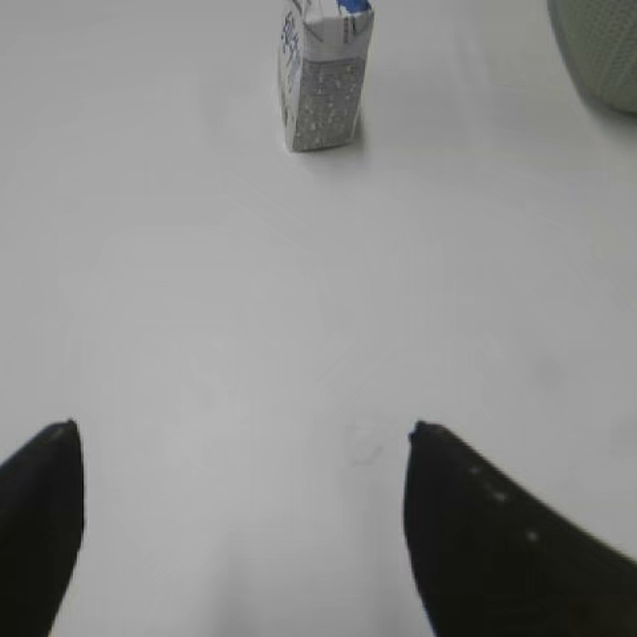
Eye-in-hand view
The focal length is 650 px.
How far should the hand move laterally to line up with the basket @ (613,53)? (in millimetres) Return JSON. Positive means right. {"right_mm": 216}
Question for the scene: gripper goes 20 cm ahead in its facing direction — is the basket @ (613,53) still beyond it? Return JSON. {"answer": true}
